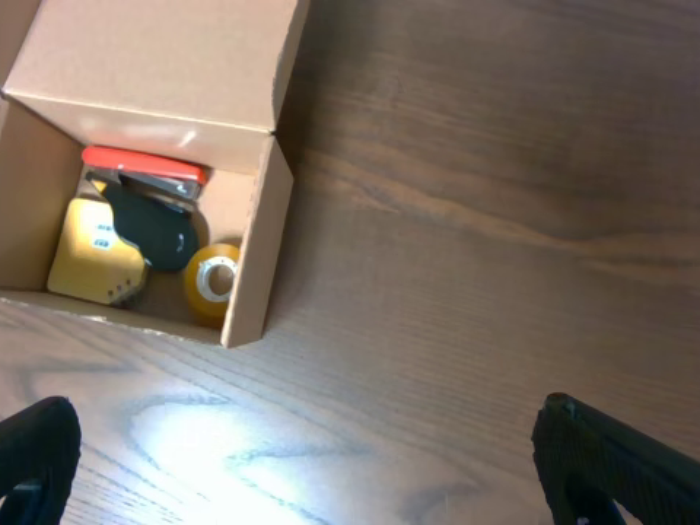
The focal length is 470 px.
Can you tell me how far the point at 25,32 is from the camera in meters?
0.302

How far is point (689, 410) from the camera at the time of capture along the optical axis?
36.0 centimetres

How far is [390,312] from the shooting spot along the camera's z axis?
0.372 metres

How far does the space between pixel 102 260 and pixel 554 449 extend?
0.361m

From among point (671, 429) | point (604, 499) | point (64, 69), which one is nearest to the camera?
point (604, 499)

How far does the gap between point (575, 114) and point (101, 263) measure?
393mm

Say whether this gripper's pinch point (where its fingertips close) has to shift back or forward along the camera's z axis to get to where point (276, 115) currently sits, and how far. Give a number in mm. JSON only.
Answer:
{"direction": "forward", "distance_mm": 195}

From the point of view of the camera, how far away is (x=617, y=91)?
0.388m

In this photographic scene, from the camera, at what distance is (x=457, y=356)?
1.204 ft

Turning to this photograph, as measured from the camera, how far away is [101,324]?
1.223 feet

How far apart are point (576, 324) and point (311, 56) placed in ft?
0.980

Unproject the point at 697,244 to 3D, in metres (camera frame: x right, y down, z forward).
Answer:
(0.254, -0.013, 0.373)

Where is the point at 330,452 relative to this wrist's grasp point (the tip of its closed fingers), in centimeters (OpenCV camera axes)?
(-0.5, 11.0, 26.6)

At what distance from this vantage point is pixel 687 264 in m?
0.372

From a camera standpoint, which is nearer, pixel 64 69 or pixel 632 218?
pixel 64 69

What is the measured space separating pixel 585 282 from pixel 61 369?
420 millimetres

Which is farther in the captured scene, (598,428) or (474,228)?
(474,228)

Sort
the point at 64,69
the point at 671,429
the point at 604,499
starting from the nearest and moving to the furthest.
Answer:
the point at 604,499, the point at 64,69, the point at 671,429

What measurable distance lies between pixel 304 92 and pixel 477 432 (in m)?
0.300

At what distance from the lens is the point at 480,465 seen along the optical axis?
0.357m

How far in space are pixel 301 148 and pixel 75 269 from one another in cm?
20.9

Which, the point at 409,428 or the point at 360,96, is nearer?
the point at 409,428

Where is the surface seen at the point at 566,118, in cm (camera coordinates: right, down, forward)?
(16.8, -11.2, 38.6)

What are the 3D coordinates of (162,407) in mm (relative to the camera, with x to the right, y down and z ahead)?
(-150, 116, 365)

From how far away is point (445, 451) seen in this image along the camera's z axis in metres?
0.359

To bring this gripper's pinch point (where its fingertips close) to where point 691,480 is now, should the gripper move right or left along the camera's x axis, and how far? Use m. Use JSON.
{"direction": "right", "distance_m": 0.055}

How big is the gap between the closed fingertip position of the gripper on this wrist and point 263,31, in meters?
0.276
